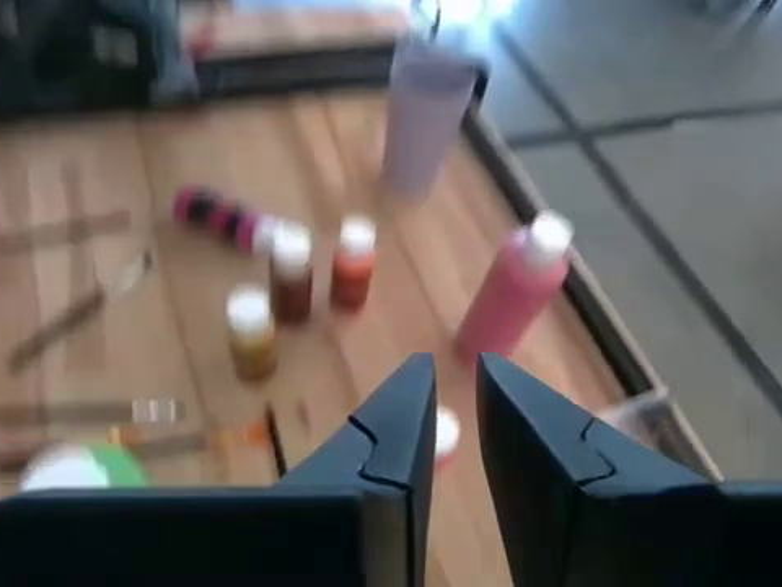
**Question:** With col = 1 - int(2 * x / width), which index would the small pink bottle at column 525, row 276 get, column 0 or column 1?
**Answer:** column 0

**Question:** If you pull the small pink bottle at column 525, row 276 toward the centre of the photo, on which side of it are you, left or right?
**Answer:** left

